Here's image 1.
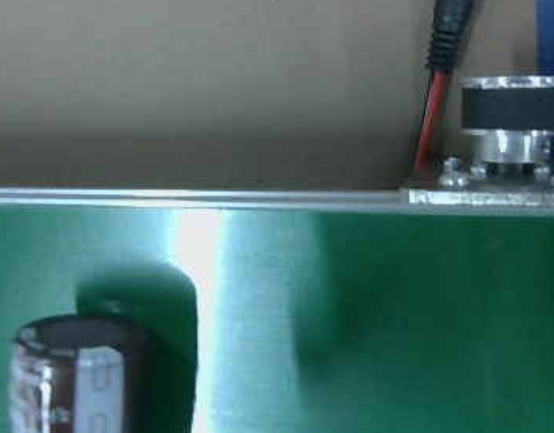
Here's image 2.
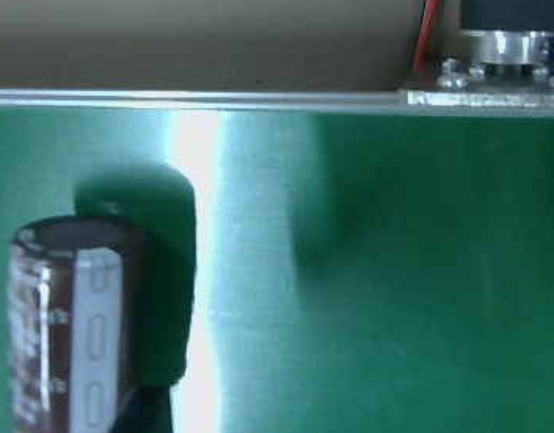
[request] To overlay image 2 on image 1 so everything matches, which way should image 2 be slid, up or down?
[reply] down
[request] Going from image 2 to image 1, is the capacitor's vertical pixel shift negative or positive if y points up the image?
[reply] negative
